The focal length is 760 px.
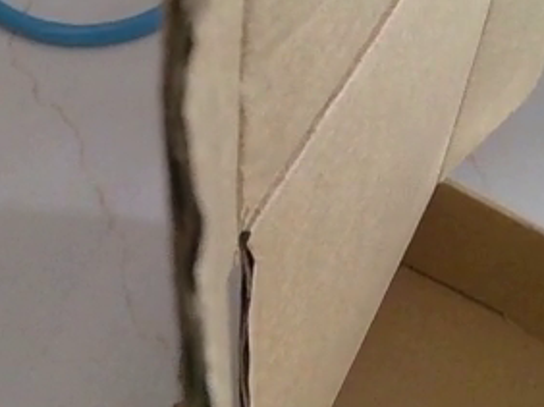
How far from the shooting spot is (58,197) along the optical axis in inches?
11.71

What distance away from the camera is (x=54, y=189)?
298 millimetres

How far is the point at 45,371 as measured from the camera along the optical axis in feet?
0.874

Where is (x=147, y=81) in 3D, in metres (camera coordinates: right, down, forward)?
(-0.055, -0.053, 0.331)

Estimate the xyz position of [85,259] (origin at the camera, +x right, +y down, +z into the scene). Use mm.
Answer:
(-72, 21, 288)

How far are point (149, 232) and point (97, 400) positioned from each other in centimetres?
6.8

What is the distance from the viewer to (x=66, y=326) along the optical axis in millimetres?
275

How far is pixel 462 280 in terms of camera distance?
306mm

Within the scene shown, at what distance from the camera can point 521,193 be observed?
34.6 centimetres

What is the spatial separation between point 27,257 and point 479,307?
0.589ft

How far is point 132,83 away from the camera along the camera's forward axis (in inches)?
12.93

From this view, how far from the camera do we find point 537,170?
354 mm

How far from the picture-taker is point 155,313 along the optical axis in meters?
0.285

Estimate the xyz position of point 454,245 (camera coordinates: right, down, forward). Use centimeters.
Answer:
(6.9, 1.6, 29.3)
